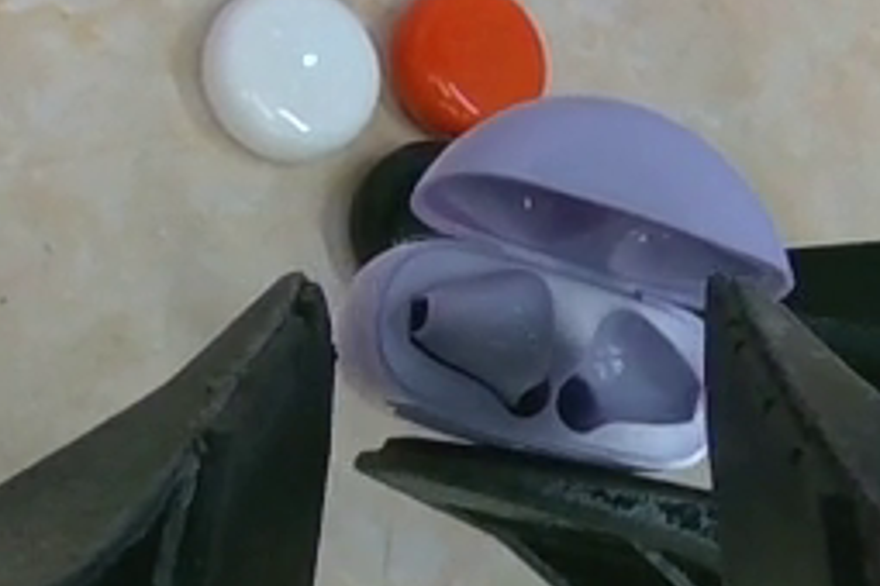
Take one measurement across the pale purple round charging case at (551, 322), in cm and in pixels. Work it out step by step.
Actual span ~ 4.2 cm
Edges: (490, 438), (661, 115)
Span in pixels = sqrt((661 - 490)**2 + (438 - 115)**2) = 365 px
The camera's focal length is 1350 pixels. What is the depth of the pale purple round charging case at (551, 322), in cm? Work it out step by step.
Distance = focal length * actual span / span in pixels = 1350 * 4.2 / 365 = 15.5 cm
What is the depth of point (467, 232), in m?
0.159
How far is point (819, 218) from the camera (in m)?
0.479
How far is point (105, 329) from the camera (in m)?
0.330
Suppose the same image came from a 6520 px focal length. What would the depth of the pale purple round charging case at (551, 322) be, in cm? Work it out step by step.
Distance = focal length * actual span / span in pixels = 6520 * 4.2 / 365 = 75.0 cm
